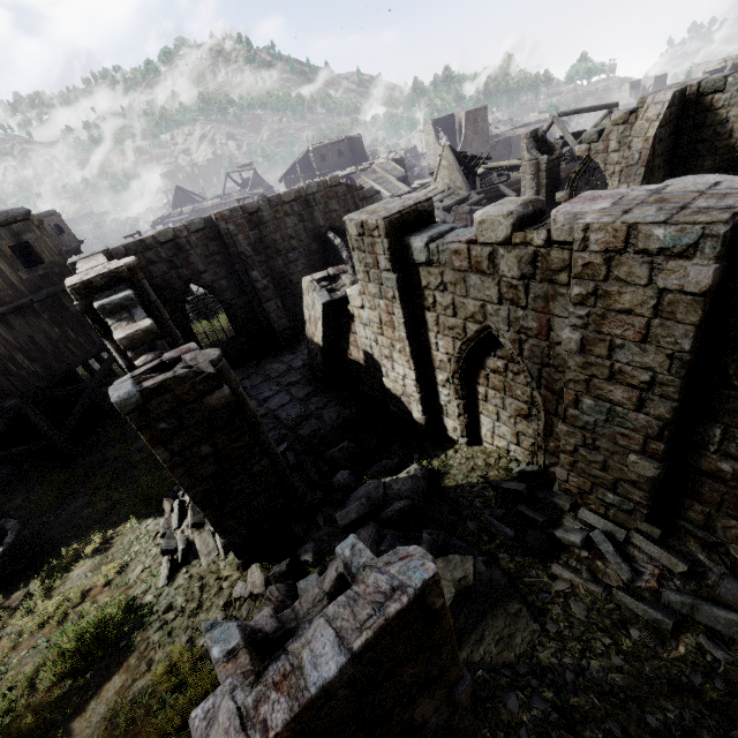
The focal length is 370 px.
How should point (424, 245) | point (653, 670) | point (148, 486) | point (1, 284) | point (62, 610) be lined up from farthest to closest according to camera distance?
point (1, 284), point (148, 486), point (62, 610), point (424, 245), point (653, 670)

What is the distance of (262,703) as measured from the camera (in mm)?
1582

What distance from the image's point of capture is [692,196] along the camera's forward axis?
3793 millimetres

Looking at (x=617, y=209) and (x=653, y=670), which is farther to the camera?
(x=653, y=670)

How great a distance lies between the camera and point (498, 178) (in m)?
29.8

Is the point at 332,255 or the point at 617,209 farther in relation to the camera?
the point at 332,255

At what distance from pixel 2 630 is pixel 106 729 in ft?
15.1

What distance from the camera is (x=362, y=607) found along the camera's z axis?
184 cm

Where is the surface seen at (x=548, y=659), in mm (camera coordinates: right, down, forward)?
(2276, 3681, 4684)

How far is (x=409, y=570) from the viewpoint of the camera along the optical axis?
198 centimetres

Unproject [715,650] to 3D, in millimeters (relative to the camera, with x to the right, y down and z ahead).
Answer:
(4035, 3283, 4297)

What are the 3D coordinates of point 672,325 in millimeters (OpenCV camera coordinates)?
(3172, -451, 3852)

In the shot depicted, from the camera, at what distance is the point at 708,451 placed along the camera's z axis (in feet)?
14.9

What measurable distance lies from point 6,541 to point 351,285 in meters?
11.0

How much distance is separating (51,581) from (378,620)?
11.0 metres

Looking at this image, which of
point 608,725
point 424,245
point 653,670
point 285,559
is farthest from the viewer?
point 285,559

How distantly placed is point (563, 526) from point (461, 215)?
20.6 m

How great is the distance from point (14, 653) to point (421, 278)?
10652 millimetres

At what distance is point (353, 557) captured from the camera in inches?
130

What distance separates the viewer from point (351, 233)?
7.51 metres

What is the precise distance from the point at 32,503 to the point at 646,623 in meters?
17.8

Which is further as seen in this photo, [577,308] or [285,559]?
[285,559]

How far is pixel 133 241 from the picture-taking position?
1289 centimetres
